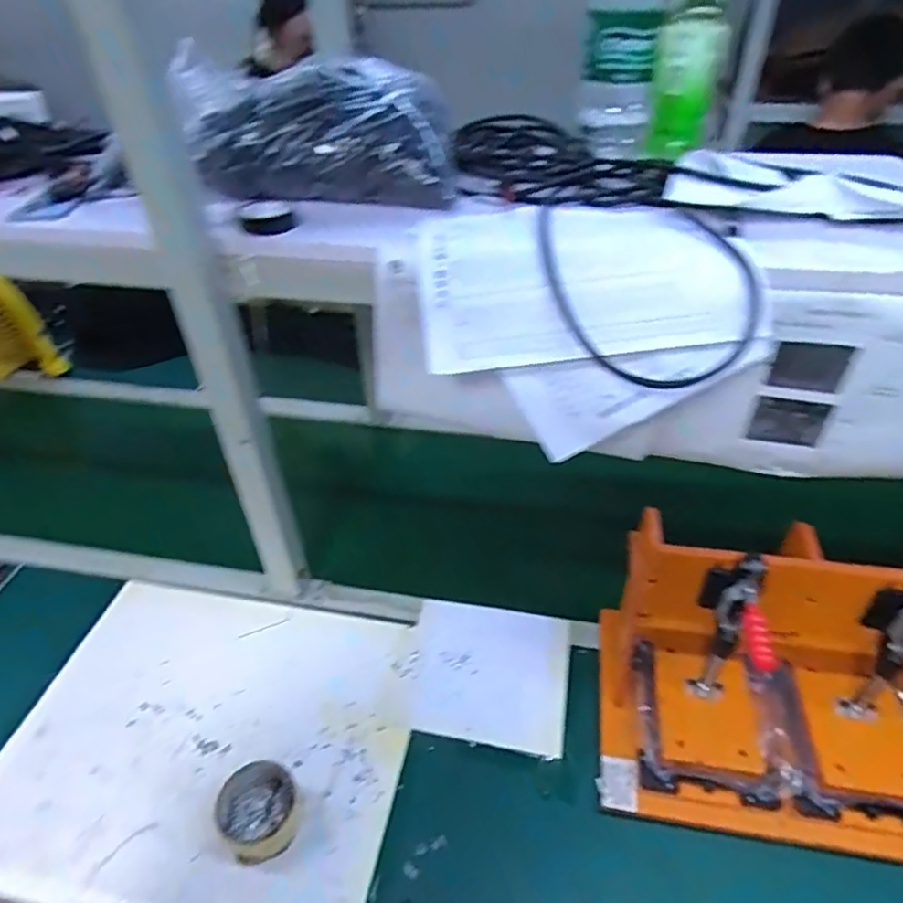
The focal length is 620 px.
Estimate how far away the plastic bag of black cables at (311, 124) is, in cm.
71.2
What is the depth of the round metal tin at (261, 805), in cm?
68.2
